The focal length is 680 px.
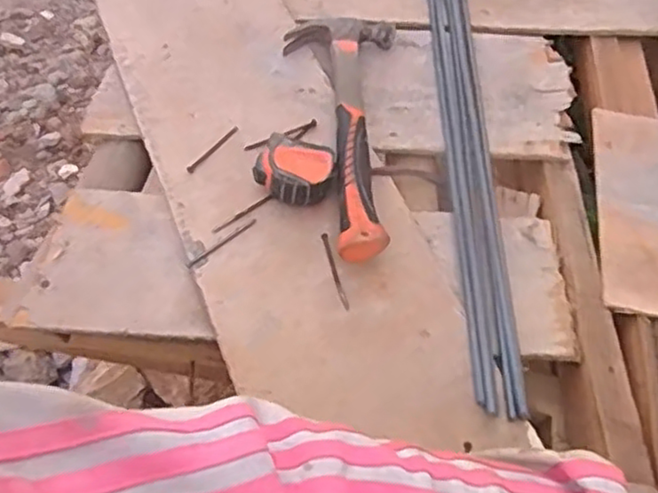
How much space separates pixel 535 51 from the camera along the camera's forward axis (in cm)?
79.7

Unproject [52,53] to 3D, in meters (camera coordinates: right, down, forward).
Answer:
(-0.898, -0.626, 2.153)

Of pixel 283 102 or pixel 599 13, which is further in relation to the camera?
pixel 599 13

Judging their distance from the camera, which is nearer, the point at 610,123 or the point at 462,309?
the point at 462,309

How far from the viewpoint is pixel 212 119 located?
68.7 cm

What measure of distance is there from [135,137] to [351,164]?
232 millimetres

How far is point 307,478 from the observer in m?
0.34

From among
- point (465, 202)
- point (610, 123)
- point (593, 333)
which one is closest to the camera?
point (593, 333)

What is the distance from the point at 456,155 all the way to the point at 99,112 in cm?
37.5

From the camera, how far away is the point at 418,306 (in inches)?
22.92

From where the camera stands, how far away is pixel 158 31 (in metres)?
0.78

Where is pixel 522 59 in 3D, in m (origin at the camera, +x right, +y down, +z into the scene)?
(0.224, -0.216, 0.790)

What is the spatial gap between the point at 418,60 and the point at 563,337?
36.3cm

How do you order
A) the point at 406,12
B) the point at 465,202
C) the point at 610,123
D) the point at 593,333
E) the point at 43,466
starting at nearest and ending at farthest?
the point at 43,466
the point at 593,333
the point at 465,202
the point at 610,123
the point at 406,12

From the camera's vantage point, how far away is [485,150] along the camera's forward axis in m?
0.70

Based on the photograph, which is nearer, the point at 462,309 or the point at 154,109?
the point at 462,309

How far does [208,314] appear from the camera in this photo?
0.56 m

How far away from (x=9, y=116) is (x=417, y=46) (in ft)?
5.34

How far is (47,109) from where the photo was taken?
2054mm

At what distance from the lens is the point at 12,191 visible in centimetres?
185.5

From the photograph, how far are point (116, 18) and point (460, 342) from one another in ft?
1.79

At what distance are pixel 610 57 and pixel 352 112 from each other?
35.7cm

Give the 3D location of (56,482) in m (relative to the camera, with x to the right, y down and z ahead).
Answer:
(-0.102, 0.089, 0.253)
